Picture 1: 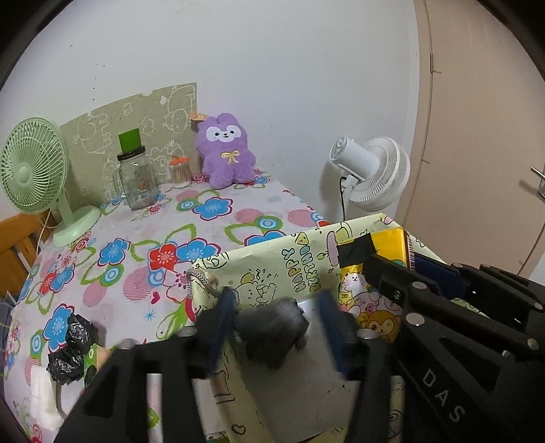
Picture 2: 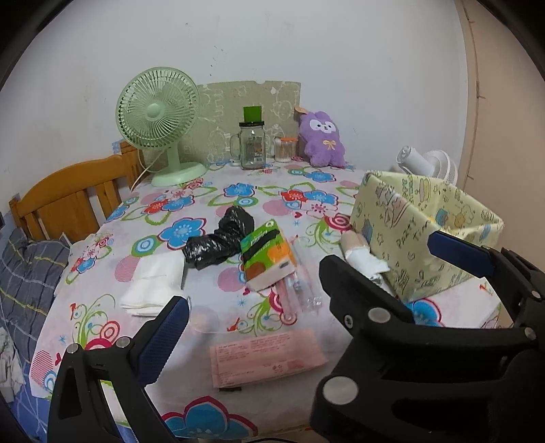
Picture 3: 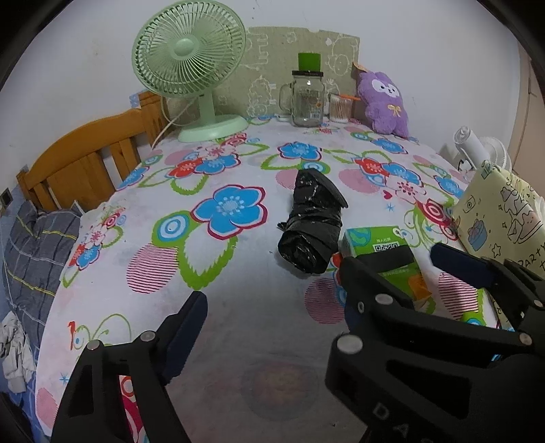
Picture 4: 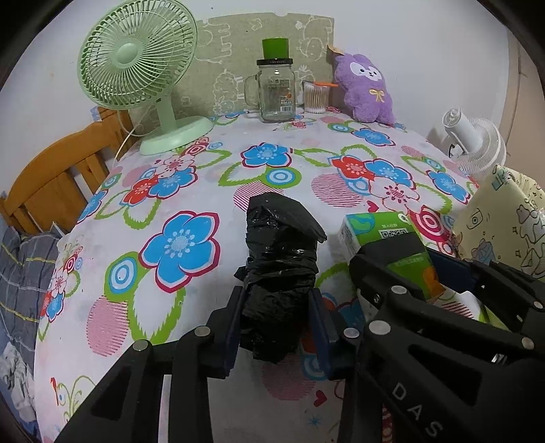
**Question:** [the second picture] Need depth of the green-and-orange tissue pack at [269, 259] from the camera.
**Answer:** 20.6 cm

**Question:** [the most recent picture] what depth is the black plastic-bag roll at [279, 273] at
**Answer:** 12.1 cm

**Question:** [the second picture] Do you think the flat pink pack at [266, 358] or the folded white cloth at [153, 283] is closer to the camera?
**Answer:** the flat pink pack

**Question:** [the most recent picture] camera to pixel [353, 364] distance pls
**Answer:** 6.0 cm

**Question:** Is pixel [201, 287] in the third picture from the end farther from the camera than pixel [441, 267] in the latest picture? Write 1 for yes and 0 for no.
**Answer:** 1

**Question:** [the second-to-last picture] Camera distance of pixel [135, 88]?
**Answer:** 39.0 cm

